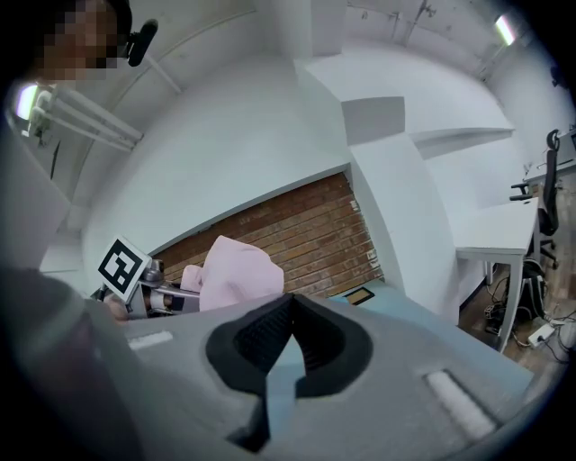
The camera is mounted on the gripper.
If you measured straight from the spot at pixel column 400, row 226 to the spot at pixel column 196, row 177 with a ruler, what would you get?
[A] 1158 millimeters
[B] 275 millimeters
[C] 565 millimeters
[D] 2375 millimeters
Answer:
A
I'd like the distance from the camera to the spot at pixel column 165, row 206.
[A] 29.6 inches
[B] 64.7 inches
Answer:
A
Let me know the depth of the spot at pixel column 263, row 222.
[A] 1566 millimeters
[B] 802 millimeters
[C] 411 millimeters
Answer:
B
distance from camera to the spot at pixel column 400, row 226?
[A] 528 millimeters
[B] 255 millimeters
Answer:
A
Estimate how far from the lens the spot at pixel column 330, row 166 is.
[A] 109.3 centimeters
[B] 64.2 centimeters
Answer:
B
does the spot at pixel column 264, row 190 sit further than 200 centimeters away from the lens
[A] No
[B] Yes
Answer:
A
